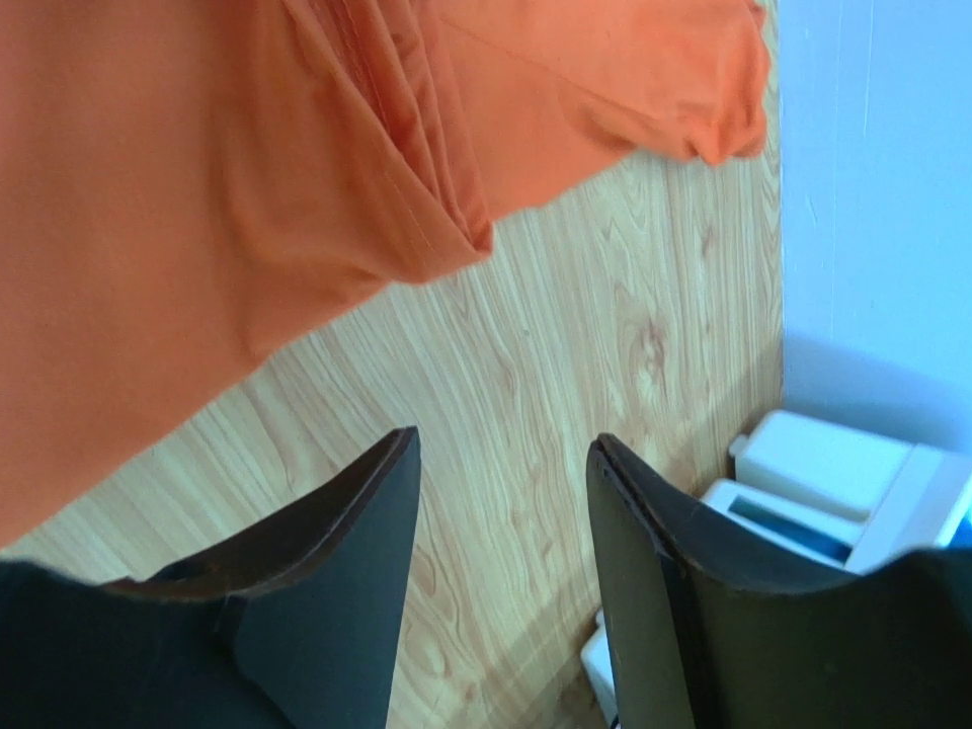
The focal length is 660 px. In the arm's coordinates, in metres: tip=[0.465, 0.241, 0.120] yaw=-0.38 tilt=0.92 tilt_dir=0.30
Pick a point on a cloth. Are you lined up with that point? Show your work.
Cloth: pixel (170, 170)
Where the gripper would land if lowered vertically: (291, 342)
Gap right in the image: about -0.034 m
Gap up in the image: about 0.058 m
Image right, in the arm's axes = (cos(yaw), sin(yaw)) = (cos(-0.38), sin(-0.38)) = (0.929, -0.371)
Image up, in the arm's axes = (-sin(yaw), cos(yaw)) = (0.371, 0.929)
Move = gap right * image right + gap up * image up = -0.034 * (0.929, -0.371) + 0.058 * (0.371, 0.929) = (-0.010, 0.066) m
Target = tip + move = (0.465, 0.241) + (-0.010, 0.066) = (0.455, 0.307) m
Distance to move = sqrt((-0.010)^2 + 0.066^2) = 0.067 m
Lined up (within 0.02 m)? 0.067 >= 0.02, so no
